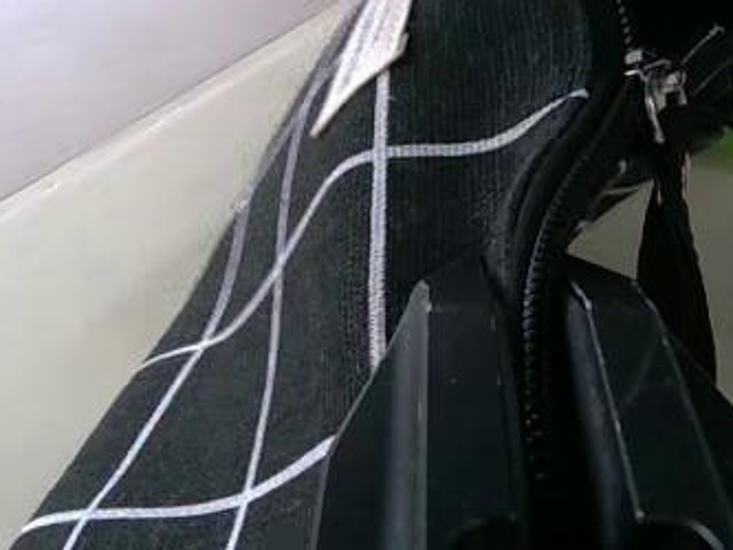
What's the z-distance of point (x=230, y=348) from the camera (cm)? About 15.7 centimetres from the camera.
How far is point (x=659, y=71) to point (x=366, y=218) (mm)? 43 millimetres
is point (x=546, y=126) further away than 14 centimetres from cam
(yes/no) No
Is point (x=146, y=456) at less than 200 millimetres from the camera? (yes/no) Yes
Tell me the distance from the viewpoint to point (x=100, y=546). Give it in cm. Maybe 13.7 centimetres.
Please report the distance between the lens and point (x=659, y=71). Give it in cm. It's 10.8 centimetres away.
